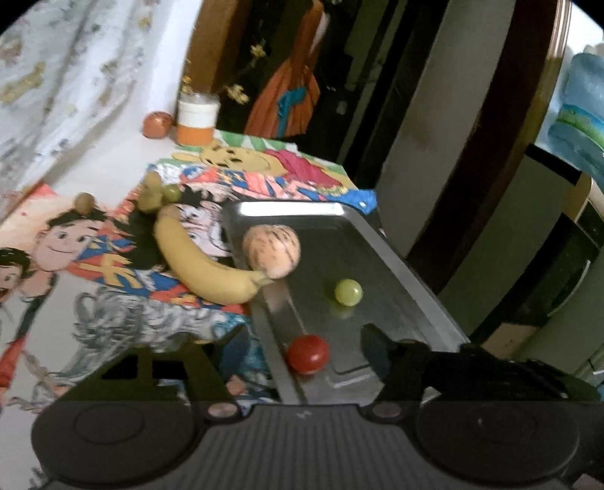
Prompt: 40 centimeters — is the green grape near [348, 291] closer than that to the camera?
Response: yes

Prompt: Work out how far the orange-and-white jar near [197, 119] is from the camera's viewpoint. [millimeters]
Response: 467

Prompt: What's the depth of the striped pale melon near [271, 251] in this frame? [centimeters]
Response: 24.4

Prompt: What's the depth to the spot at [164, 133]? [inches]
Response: 19.6

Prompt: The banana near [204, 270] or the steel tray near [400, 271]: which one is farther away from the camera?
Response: steel tray

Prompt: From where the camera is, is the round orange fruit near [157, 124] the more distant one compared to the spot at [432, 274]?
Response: no

